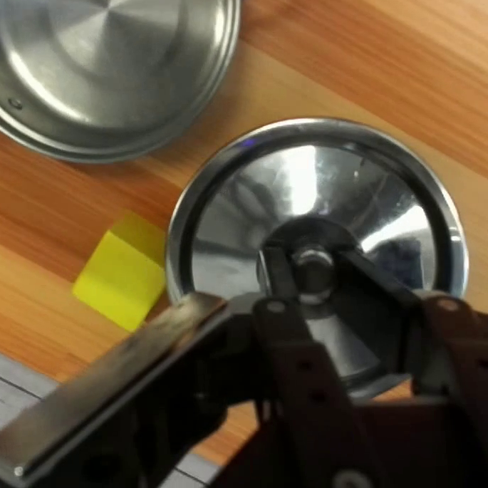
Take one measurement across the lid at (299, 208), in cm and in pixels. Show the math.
Physical size: about 9.0 cm
Edge pixels: (175, 210), (453, 206)
Apparent size = sqrt((453 - 175)^2 + (210 - 206)^2) = 278 px
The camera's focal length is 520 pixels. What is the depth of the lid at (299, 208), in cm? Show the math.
Distance = focal length * physical size / apparent size = 520 * 9.0 / 278 = 16.8 cm
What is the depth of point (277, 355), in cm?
9.6
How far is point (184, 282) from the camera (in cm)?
18.4
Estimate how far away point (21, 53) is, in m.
0.20
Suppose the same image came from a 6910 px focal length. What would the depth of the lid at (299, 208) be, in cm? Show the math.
Distance = focal length * physical size / apparent size = 6910 * 9.0 / 278 = 223.7 cm
